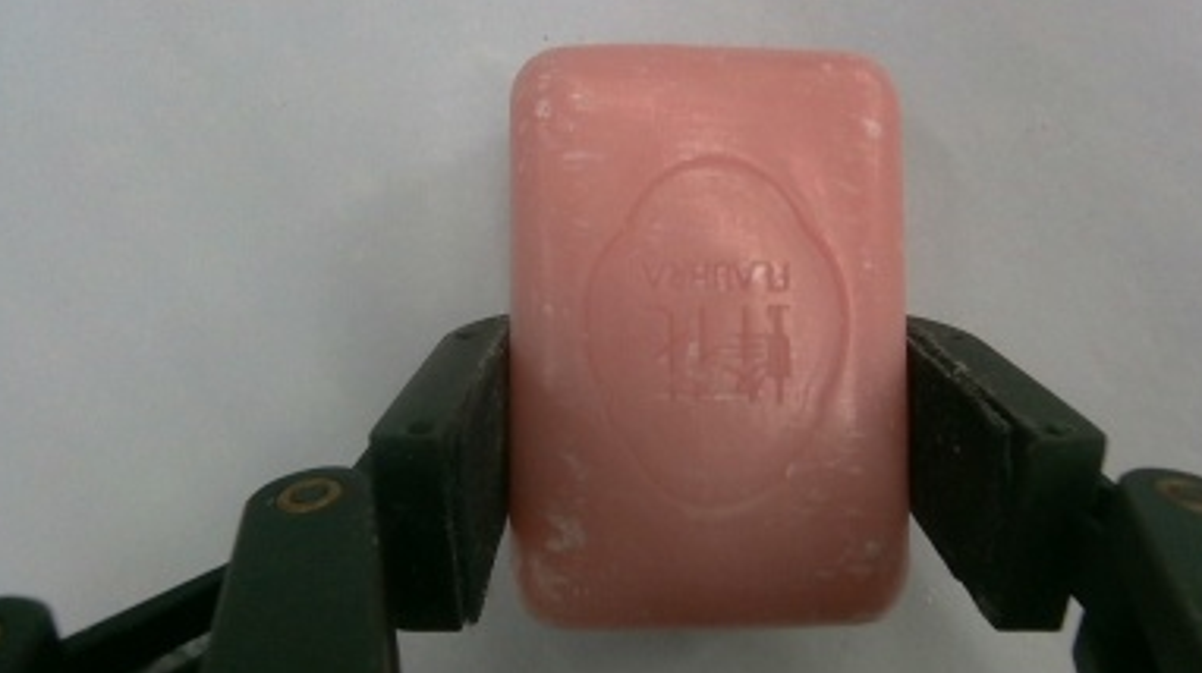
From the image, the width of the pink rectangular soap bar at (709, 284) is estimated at 47 mm.
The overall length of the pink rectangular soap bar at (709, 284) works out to 68 mm.
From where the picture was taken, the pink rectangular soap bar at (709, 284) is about 79 mm away.
